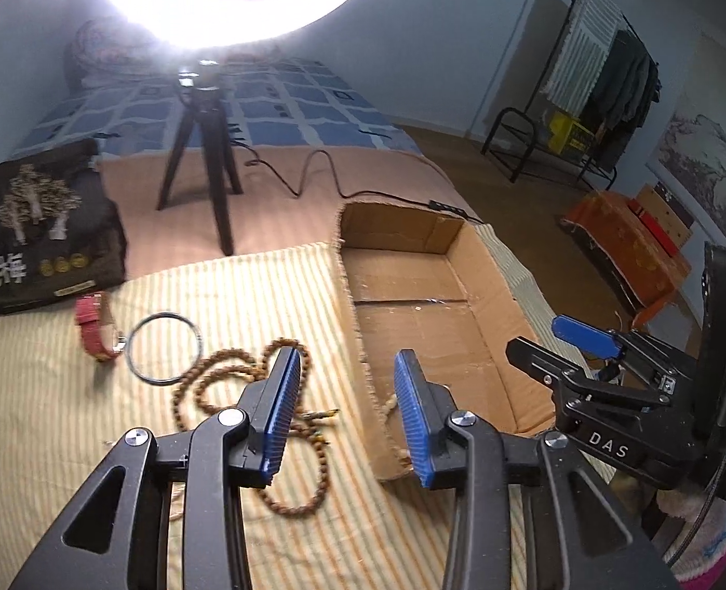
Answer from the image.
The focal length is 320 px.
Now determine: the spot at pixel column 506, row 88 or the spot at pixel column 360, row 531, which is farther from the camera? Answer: The spot at pixel column 506, row 88
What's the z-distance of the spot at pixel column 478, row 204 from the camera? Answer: 50.8 inches
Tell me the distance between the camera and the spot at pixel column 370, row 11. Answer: 43.5 inches
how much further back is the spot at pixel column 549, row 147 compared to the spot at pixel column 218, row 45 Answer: 57.6 inches
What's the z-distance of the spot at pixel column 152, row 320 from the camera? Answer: 9.5 inches
